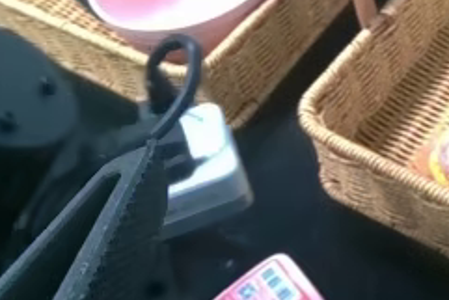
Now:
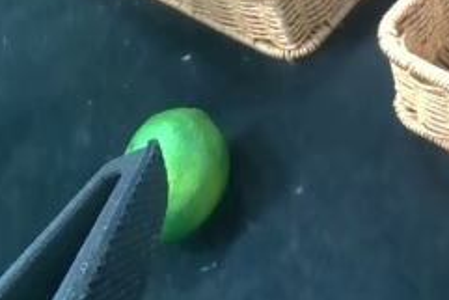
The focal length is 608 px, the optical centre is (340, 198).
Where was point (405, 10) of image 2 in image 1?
[322, 89]
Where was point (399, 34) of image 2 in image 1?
[318, 111]
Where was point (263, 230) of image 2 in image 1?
out of view
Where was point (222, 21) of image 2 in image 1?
hidden
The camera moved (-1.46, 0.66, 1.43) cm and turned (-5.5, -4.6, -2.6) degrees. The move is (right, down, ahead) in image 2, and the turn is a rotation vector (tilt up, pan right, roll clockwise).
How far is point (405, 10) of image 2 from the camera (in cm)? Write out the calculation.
In image 1: (322, 89)
Lens distortion: small
Corrected for the turn = (322, 89) rotated by (5.5, 4.6, 2.6) degrees = (377, 28)
Disparity in x = 377 - 405 = -28 px
Pixels from centre = 377 - 340 = 37 px
Depth = (focal length × move right - pixels from centre × move ahead) / disparity = (608 × (-1.46) - 37 × 1.43) / (-28) = (-887.68 - 52.91) / (-28) = -940.59 / (-28) = 33.6 cm
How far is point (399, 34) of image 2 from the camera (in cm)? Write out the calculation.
In image 1: (318, 111)
Lens distortion: small
Corrected for the turn = (318, 111) rotated by (5.5, 4.6, 2.6) degrees = (372, 51)
Disparity in x = 372 - 399 = -27 px
Pixels from centre = 372 - 340 = 32 px
Depth = (focal length × move right - pixels from centre × move ahead) / disparity = (608 × (-1.46) - 32 × 1.43) / (-27) = (-887.68 - 45.76) / (-27) = -933.44 / (-27) = 34.6 cm
